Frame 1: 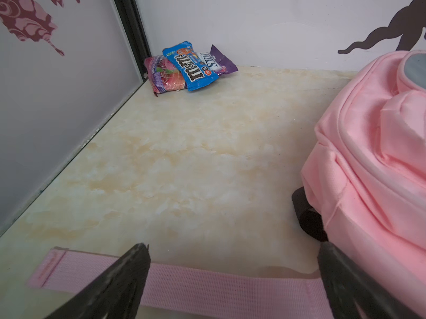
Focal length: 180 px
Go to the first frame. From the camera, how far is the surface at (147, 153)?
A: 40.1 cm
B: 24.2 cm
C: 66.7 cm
B
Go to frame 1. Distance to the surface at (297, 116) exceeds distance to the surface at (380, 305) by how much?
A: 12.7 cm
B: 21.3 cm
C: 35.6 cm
B
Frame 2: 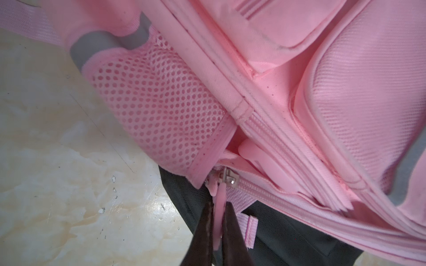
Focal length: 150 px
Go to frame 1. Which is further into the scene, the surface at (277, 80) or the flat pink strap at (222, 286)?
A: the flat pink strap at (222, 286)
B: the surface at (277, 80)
B
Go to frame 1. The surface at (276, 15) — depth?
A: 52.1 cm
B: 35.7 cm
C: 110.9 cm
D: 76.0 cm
B
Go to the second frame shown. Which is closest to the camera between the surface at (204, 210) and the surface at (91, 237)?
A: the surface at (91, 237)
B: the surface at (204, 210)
B
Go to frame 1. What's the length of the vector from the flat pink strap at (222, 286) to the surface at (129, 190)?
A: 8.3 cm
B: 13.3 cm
B
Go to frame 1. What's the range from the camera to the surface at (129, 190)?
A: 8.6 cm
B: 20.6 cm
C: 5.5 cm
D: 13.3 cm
B
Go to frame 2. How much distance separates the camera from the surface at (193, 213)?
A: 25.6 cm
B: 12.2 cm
B
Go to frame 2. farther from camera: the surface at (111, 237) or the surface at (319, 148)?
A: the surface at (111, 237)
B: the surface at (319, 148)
A
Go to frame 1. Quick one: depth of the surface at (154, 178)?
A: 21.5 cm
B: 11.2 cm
A
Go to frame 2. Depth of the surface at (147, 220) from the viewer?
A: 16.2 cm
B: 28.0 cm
A
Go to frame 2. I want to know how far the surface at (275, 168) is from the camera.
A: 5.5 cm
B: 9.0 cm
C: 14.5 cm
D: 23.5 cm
B
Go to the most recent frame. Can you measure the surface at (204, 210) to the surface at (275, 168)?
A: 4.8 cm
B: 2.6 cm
A
